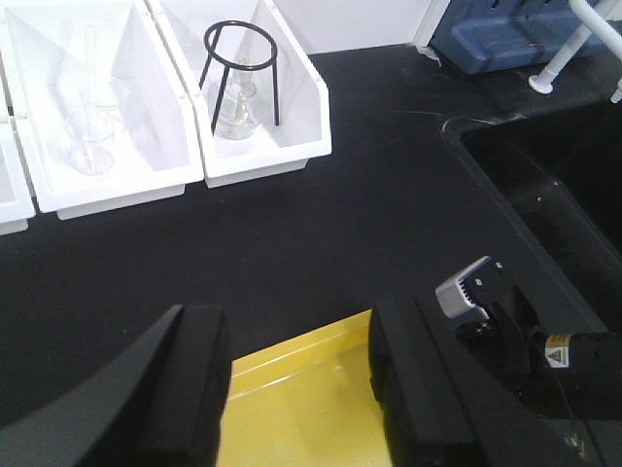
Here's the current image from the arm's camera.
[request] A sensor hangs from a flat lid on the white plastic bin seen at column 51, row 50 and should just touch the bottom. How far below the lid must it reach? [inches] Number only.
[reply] 4.2
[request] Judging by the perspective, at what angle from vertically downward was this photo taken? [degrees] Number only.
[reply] 36
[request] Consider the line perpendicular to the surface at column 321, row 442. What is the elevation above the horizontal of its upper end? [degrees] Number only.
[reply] 89
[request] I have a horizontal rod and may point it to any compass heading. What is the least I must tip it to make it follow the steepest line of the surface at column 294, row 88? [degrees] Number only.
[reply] 83
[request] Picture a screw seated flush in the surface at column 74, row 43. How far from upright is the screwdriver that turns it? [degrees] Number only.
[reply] 87
